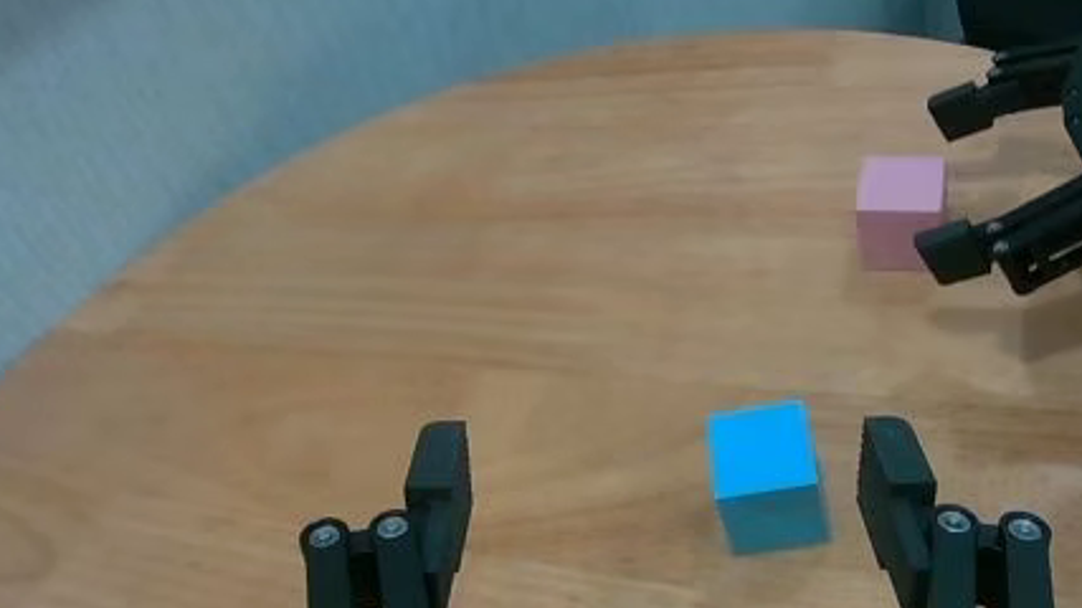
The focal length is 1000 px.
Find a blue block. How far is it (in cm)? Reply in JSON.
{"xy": [761, 452], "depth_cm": 29.0}
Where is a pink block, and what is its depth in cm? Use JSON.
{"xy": [903, 186], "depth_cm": 36.1}
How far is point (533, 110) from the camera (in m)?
0.52
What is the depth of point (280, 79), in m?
0.57
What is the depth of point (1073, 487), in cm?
28.8
